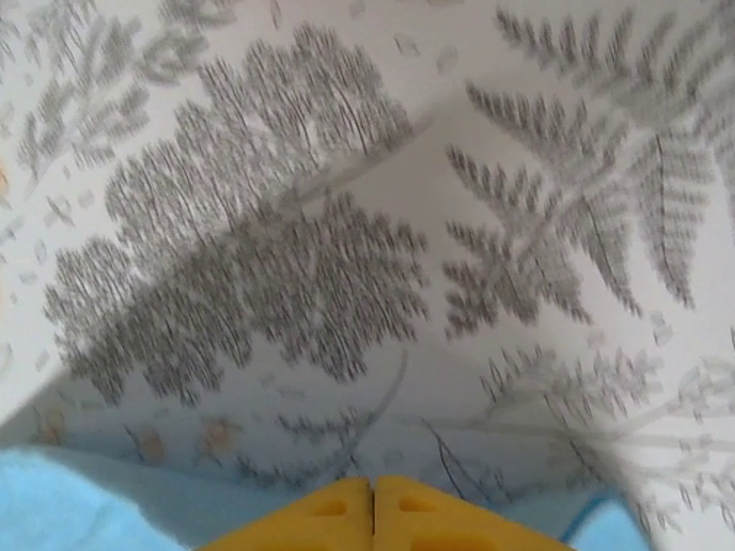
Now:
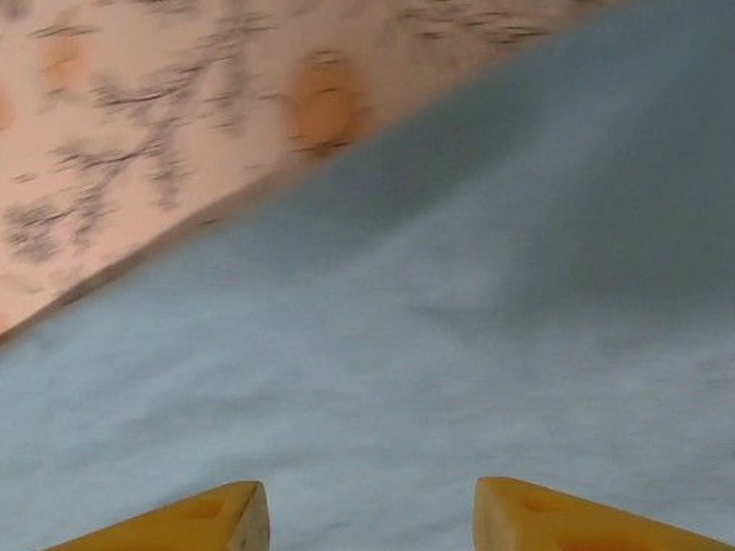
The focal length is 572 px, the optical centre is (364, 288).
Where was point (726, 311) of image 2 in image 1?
out of view
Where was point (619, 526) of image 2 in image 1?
on the gripper
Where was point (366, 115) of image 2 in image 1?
hidden
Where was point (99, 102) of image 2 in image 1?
[237, 470]
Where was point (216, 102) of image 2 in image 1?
hidden
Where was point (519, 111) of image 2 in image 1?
out of view
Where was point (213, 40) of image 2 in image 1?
[329, 461]
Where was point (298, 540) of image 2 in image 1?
out of view
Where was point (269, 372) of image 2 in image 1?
out of view
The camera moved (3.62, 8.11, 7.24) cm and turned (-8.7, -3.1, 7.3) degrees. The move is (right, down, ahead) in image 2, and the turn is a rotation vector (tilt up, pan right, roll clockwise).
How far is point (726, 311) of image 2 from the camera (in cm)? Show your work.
Match in image 1: out of view, so can't triangulate
Depth ≈ 10.7 cm
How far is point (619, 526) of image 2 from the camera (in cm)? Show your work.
Match in image 1: it moves with the camera, so can't triangulate
Depth ≈ 7.2 cm
